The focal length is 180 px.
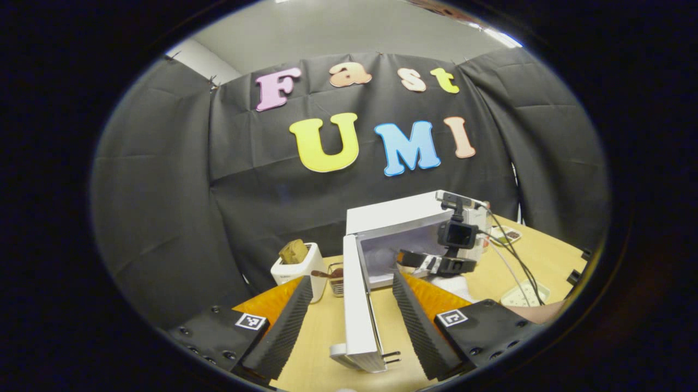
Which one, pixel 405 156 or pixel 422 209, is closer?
pixel 422 209

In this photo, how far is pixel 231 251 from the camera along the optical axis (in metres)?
0.720

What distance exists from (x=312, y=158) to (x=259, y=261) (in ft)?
2.256

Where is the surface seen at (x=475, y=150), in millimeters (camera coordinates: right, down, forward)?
(875, -379, 917)

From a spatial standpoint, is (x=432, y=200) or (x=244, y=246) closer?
(x=432, y=200)

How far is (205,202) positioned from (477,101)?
1.945 m

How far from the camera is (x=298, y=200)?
0.819 meters

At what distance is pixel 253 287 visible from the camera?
82.1cm

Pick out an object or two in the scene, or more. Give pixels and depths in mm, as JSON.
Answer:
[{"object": "open door", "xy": [357, 310], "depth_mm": 182}]

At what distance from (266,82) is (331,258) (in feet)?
4.216

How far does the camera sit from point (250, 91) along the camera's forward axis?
2.517 feet

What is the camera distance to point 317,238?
2.774 ft

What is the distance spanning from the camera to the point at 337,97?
2.763 feet

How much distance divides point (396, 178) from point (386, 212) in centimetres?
38.9

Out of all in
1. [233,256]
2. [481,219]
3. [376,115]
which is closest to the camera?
[481,219]

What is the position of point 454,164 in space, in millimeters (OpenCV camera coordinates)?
(659, -246, 918)

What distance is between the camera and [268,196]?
2.591 ft

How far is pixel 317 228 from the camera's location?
84.0cm
